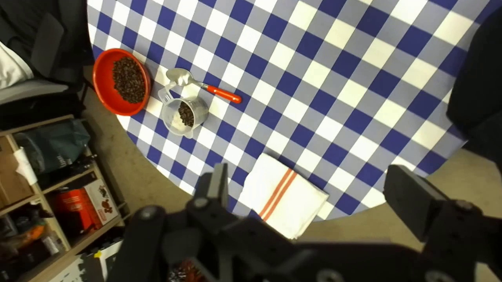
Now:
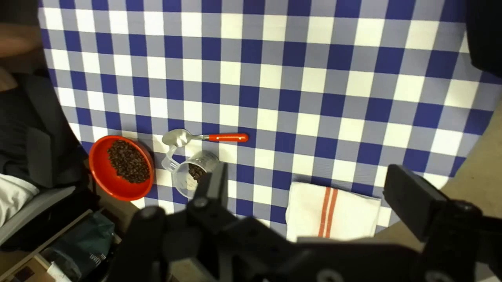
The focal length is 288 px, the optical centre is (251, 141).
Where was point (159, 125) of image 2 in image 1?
[169, 58]
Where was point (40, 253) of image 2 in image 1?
[12, 135]
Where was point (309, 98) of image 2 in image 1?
[305, 89]
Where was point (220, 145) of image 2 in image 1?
[215, 98]
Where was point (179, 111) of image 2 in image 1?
[190, 54]
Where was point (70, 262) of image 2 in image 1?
[38, 154]
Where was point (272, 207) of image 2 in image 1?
[237, 168]
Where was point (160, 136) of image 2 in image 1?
[165, 69]
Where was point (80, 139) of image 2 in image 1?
[92, 42]
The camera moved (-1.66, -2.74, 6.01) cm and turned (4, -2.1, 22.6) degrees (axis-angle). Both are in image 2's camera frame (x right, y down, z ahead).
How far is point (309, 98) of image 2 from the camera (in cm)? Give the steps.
Same point in image 1: (305, 89)
Lens distortion: small
Without the rotation = (305, 89) rotated by (-4, 2.1, -22.6) degrees = (295, 90)
Parallax in x = 295 - 309 = -14 px
Pixels from centre = 295 - 251 = 44 px
Depth = (focal length * move right - pixels from centre * move ahead) / parallax = (288 * (-1.66) - 44 * 6.01) / (-14) = (-478.08 - 264.44) / (-14) = -742.52 / (-14) = 53.0 cm
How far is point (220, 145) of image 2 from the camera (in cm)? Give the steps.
Same point in image 1: (215, 98)
Lens distortion: small
Without the rotation = (215, 98) rotated by (-4, 2.1, -22.6) degrees = (216, 133)
Parallax in y = 133 - 145 = -12 px
Pixels from centre = 133 - 141 = -8 px
Depth = (focal length * move down - pixels from centre * move ahead) / parallax = (288 * (-2.74) - (-8) * 6.01) / (-12) = (-789.12 - (-48.08)) / (-12) = -741.04 / (-12) = 61.8 cm
